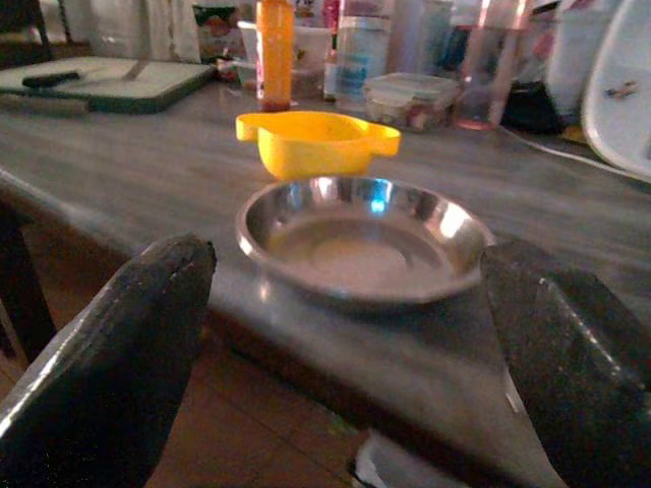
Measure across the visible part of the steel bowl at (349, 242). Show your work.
Physical span ~ 14.2 cm
Endpoints: (239, 242), (493, 242)
Span in pixels = 493 - 239 = 254 px
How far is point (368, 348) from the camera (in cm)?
20.0
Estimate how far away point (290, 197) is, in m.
0.292
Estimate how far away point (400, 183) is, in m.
0.291
